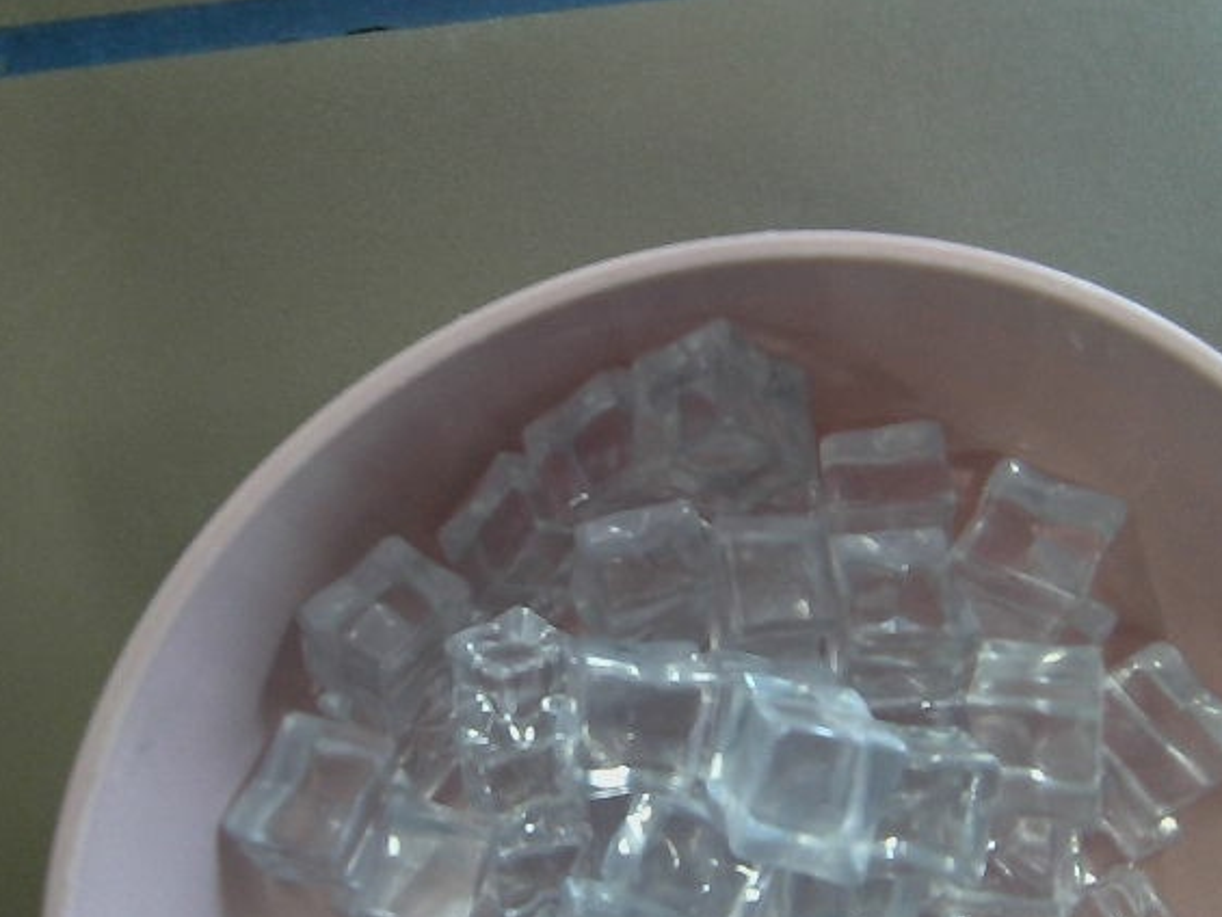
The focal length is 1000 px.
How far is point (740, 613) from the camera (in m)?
0.175
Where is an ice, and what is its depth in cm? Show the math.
Position in the image: (297, 816)
Endpoints: (271, 875), (341, 722)
Size in the image = sqrt((341 - 271)^2 + (875 - 722)^2) = 168 px
True size: about 2.9 cm
Depth = focal length * true size / size in the image = 1000 * 2.9 / 168 = 17.3 cm
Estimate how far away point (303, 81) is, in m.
0.217
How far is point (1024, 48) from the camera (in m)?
0.228
